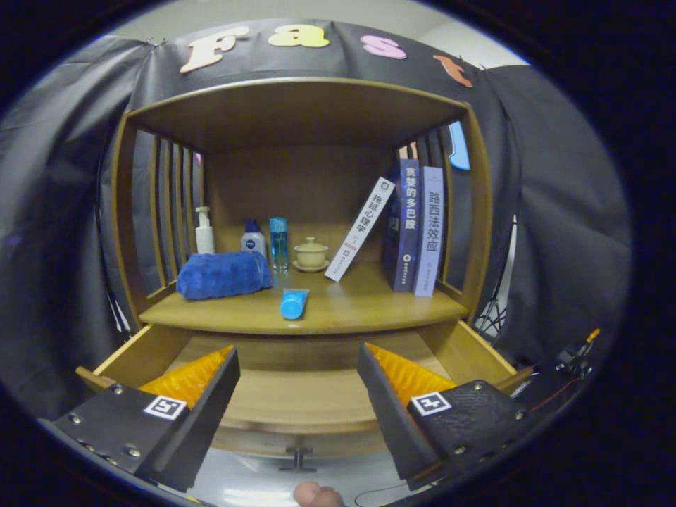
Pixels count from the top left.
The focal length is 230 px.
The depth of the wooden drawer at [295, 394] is 27 centimeters.
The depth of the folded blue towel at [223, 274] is 36 centimeters.
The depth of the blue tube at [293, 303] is 30 centimeters.
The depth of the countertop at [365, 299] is 39 centimeters.
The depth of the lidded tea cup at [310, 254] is 52 centimeters.
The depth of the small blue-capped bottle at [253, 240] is 54 centimeters.
